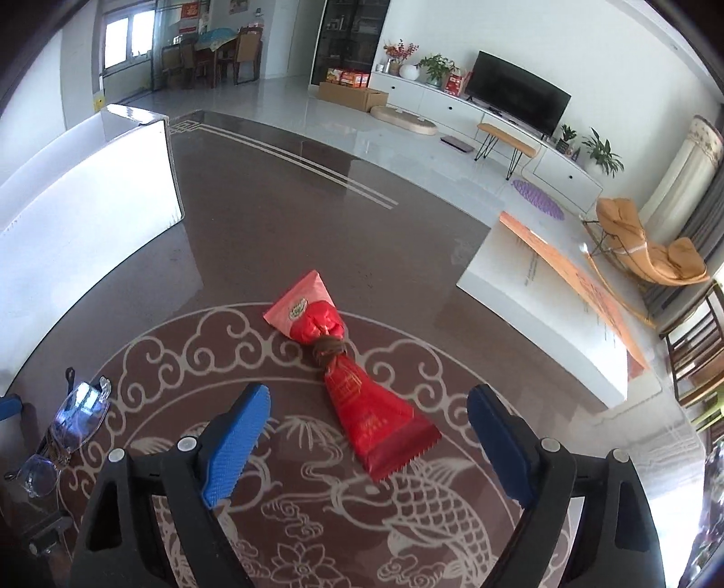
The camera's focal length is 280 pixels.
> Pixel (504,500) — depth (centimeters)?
Roughly 12.2 centimeters.
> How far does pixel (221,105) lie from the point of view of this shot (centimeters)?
Roughly 200.4 centimeters.
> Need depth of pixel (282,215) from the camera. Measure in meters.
Roughly 0.223 meters.
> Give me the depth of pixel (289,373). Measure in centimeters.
Roughly 14.7 centimeters.
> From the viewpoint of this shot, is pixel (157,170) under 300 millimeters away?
Yes.
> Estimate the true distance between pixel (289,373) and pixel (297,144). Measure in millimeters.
Roughly 310 millimeters.
